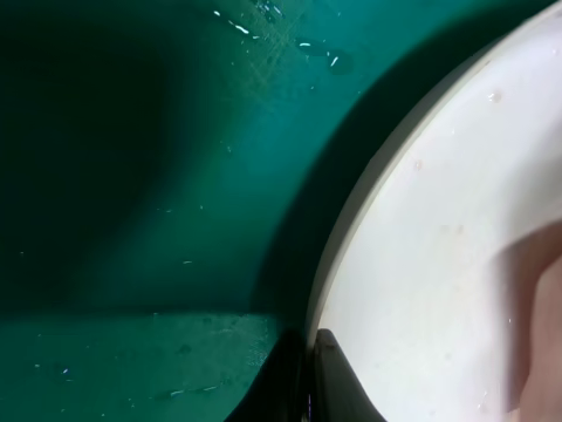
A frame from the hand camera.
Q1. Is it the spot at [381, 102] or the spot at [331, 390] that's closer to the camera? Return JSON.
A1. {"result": "spot at [331, 390]"}

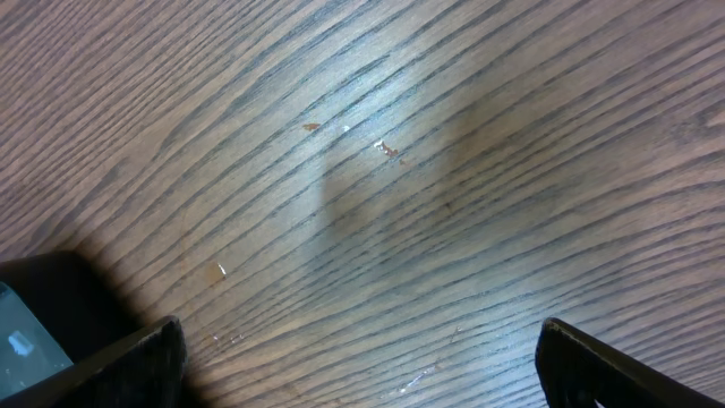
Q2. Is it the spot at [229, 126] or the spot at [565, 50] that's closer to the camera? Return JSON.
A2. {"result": "spot at [565, 50]"}

